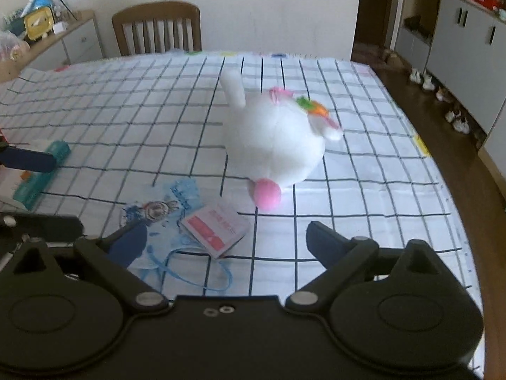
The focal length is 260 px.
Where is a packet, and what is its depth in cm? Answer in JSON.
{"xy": [214, 226], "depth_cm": 23.3}
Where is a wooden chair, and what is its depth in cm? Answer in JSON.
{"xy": [158, 27], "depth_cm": 107.3}
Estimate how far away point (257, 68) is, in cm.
47.2
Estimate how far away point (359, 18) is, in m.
2.24
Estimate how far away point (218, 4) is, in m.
1.03
